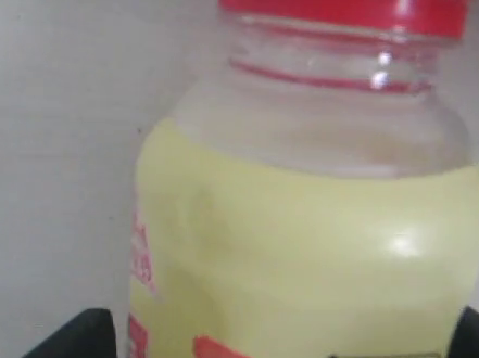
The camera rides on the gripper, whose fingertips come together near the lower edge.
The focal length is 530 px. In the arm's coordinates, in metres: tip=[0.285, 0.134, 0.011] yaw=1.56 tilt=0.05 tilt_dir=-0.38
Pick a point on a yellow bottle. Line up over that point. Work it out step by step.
Yellow bottle: pixel (316, 216)
Going straight down, the gripper lands at: (274, 346)
Gap right in the picture ≈ 0.003 m
Gap up in the picture ≈ 0.047 m
Picture right, in the arm's axes = (cos(yaw), sin(yaw)) = (cos(1.56), sin(1.56)) = (0.011, 1.000)
Picture up, in the arm's axes = (-sin(yaw), cos(yaw)) = (-1.000, 0.011)
Move = gap right · picture right + gap up · picture up = 0.003 · (0.011, 1.000) + 0.047 · (-1.000, 0.011) = (-0.047, 0.004) m
Goal = tip + move = (0.285, 0.134) + (-0.047, 0.004) = (0.238, 0.138) m
Distance to move = √((-0.047)² + 0.004²) = 0.047 m
Lined up already (within 0.02 m)? 0.047 ≥ 0.02, so no
